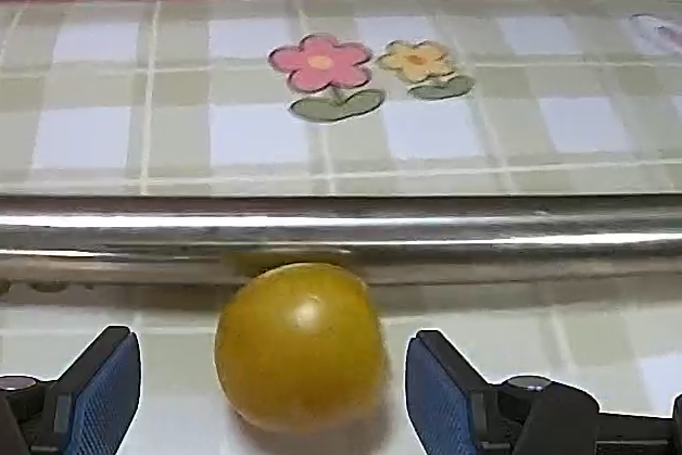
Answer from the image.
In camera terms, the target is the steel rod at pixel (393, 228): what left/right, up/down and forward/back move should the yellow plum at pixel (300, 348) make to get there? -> Right by 0.028 m, up by 0.024 m, forward by 0.042 m
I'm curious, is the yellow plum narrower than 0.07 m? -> Yes
